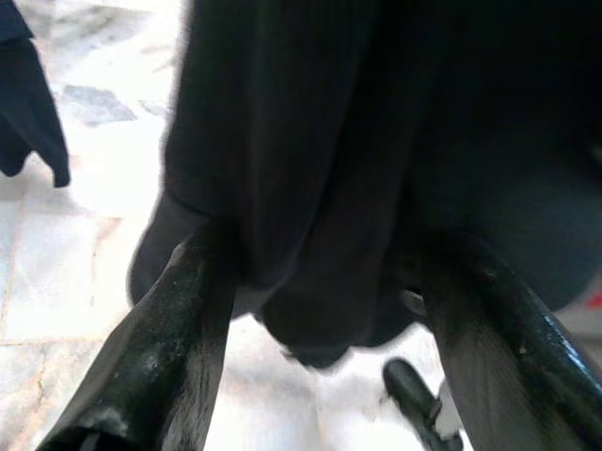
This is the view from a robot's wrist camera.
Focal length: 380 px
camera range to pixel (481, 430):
3 inches.
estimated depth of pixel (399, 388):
27 inches.
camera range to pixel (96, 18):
40 inches.
